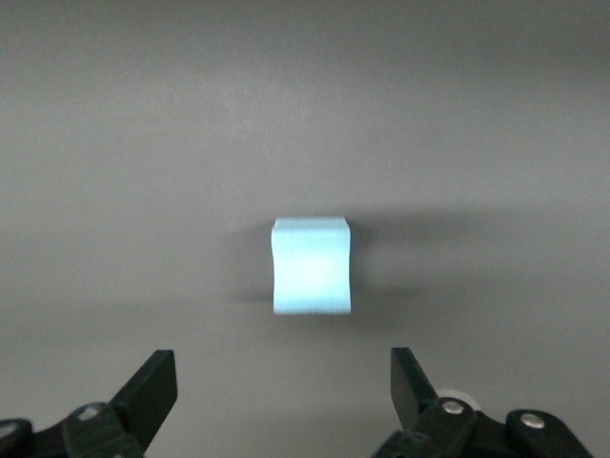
1. If I wanted my jaws lined up with the blue block, how far would I slide sideways? I need it in cm.
1.3 centimeters right
2. Along the approach direction, how far is the blue block past the fingertips? I need it in cm.
roughly 10.9 centimeters
